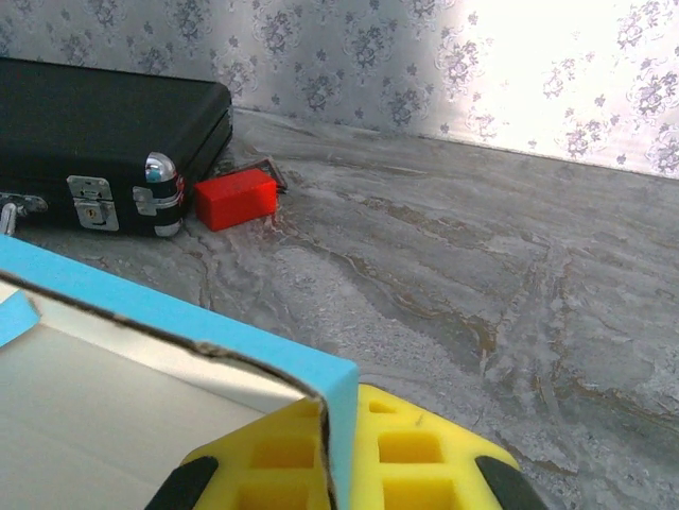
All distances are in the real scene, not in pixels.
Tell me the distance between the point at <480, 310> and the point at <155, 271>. Around 22.5 cm.
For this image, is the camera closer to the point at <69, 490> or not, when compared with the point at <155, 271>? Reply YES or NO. YES
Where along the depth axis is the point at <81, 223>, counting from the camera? That's 29.1 cm.
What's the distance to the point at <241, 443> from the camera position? Close to 6.9 cm.
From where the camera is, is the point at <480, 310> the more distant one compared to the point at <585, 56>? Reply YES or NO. NO
